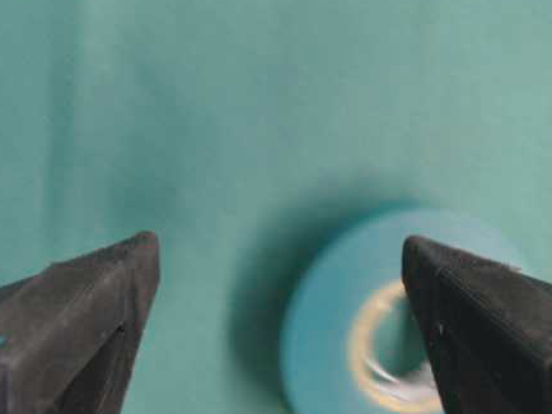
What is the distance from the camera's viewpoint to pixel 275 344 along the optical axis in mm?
225

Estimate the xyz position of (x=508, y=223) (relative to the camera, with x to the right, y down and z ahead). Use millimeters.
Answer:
(68, 5, 238)

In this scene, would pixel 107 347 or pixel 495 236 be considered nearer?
pixel 107 347

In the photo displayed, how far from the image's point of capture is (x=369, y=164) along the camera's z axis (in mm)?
226

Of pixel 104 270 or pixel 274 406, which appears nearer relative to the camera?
pixel 104 270

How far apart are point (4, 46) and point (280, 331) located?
0.104 metres

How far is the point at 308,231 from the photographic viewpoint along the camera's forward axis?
22.4 centimetres

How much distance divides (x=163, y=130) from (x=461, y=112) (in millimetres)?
84

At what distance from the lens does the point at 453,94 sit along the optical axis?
0.230 meters

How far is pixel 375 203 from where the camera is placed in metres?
0.228

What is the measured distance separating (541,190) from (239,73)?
9.6 cm

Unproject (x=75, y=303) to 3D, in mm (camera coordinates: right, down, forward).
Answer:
(-32, 15, 129)

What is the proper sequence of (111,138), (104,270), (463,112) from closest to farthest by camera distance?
(104,270) → (111,138) → (463,112)

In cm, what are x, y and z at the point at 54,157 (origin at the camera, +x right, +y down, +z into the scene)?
(-5.7, -1.3, 20.6)

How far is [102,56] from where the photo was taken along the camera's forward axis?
0.677ft

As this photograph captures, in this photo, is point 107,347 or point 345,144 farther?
point 345,144

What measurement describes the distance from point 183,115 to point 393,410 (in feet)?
0.325

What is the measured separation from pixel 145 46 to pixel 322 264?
0.238 feet

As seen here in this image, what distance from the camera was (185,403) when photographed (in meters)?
0.220

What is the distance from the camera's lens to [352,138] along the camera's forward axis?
0.736 ft

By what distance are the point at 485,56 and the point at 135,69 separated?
0.323 ft

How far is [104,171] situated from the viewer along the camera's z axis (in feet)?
0.686

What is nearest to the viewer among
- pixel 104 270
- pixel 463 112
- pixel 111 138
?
pixel 104 270
